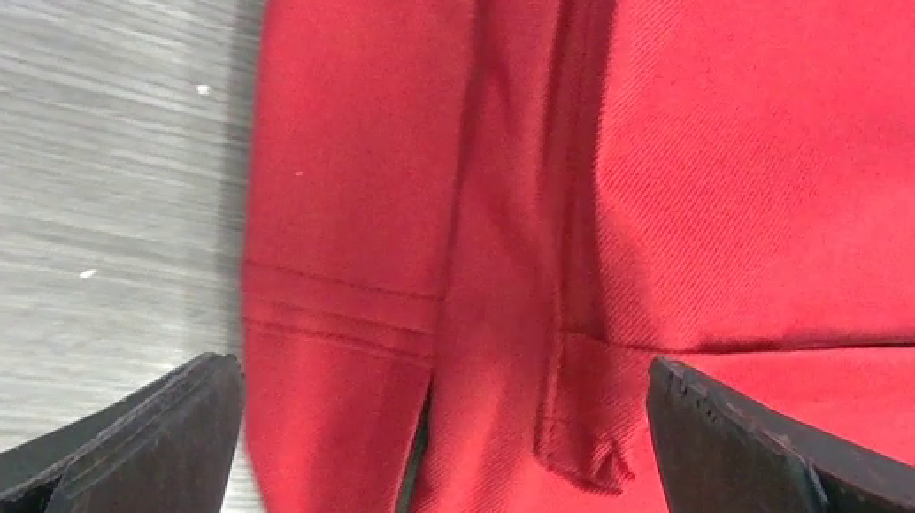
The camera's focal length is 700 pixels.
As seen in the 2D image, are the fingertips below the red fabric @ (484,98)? yes
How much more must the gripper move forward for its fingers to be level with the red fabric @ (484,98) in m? 0.099
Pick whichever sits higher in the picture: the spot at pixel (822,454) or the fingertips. the fingertips
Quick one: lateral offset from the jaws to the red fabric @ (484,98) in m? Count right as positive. 0.011
